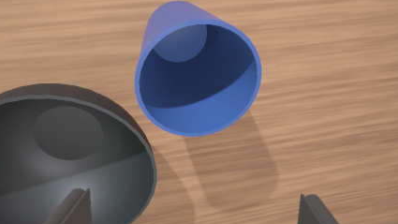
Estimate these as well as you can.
The approach depth from the fingertips to the cup is about 0.187 metres.
